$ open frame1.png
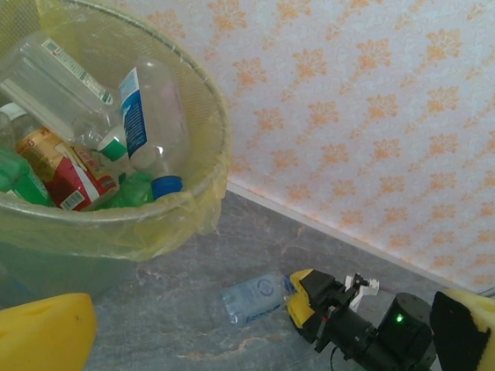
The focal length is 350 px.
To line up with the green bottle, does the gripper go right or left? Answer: left
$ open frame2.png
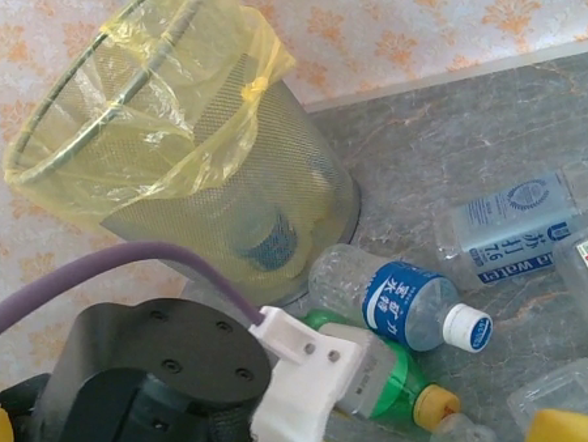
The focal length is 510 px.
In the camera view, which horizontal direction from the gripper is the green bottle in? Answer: right
